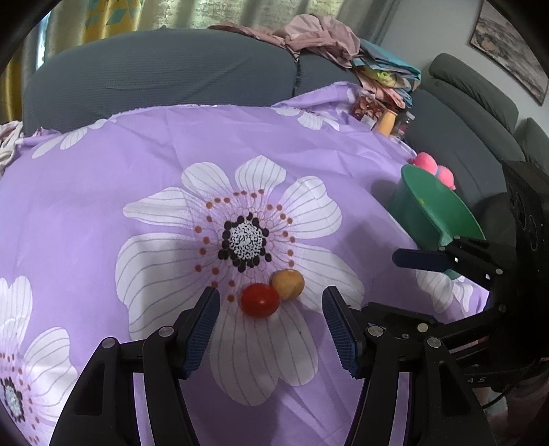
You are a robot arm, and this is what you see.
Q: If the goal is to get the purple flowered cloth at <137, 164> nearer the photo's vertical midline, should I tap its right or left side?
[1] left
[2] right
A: 1
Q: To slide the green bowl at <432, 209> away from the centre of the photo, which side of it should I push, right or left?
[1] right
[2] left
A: 2
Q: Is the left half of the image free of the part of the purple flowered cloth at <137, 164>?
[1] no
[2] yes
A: 1
